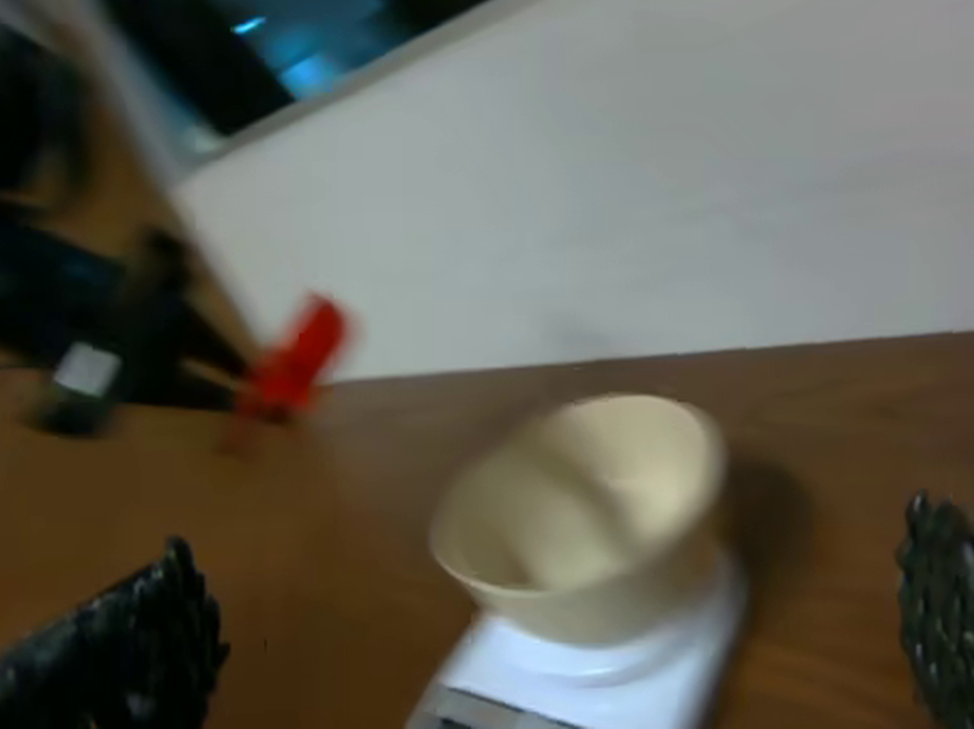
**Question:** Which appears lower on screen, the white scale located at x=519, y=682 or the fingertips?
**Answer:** The white scale located at x=519, y=682.

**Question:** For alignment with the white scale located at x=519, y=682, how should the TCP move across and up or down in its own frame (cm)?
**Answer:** Left 0.9 centimeters, down 26.8 centimeters.

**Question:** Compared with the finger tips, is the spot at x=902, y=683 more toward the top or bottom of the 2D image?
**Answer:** Bottom.

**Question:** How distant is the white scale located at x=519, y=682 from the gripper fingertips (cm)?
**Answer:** Approximately 33.7 centimeters.

